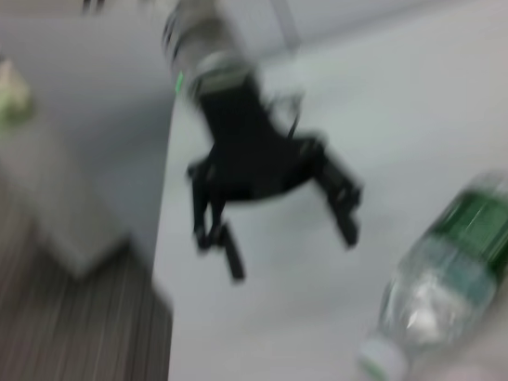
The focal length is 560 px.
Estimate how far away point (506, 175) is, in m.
0.493
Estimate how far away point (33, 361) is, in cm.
155.3
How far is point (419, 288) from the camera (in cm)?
36.5
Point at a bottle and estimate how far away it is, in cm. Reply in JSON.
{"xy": [442, 287], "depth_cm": 36.2}
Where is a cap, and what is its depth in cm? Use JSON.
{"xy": [383, 360], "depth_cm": 34.1}
